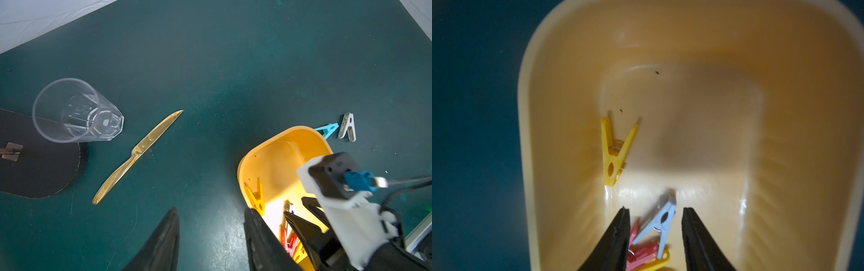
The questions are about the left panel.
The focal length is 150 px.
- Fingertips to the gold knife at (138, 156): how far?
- 236 millimeters.
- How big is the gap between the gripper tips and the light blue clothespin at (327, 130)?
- 328 millimeters.
